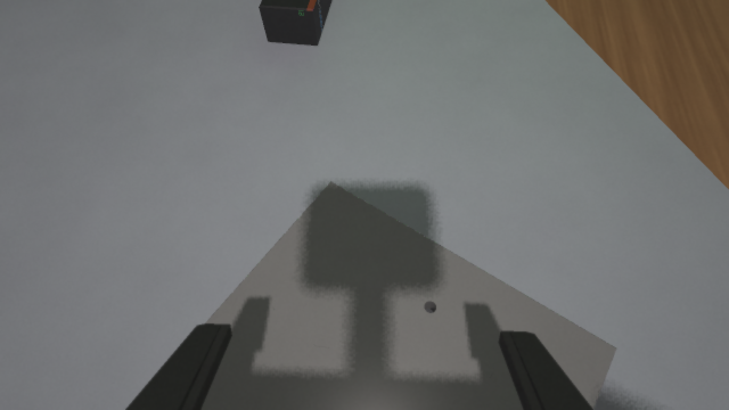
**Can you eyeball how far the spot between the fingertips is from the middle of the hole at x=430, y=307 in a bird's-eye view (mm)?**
31

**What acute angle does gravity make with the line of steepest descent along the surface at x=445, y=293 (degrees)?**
90

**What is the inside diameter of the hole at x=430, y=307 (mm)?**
5

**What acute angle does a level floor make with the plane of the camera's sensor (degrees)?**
31

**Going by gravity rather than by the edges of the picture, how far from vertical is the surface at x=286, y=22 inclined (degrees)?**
0

